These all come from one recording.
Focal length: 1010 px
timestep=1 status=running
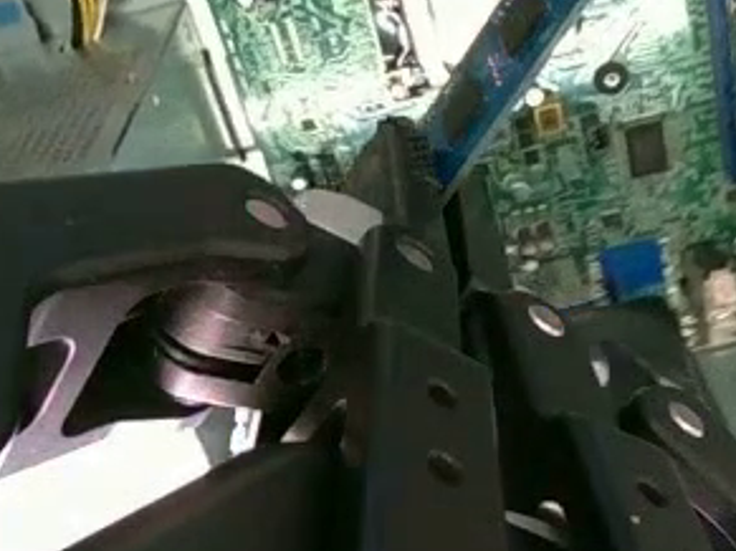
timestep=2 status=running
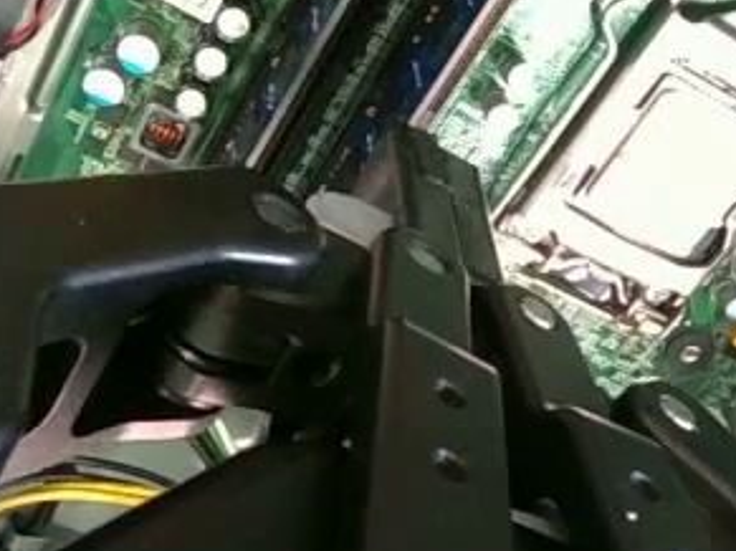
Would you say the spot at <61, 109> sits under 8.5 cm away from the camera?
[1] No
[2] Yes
[1] No
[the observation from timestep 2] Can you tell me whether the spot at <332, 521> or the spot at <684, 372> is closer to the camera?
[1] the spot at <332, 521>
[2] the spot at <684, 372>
[1] the spot at <332, 521>
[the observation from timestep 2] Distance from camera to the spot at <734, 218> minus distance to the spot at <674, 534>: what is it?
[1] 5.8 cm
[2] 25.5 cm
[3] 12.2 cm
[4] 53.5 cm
[3] 12.2 cm
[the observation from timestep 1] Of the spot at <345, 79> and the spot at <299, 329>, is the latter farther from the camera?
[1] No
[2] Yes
[1] No
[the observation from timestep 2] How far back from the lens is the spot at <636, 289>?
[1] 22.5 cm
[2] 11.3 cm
[1] 22.5 cm
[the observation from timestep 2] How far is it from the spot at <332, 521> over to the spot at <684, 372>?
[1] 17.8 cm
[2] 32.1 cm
[1] 17.8 cm
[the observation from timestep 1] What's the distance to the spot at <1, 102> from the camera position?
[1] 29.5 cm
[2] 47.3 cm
[1] 29.5 cm
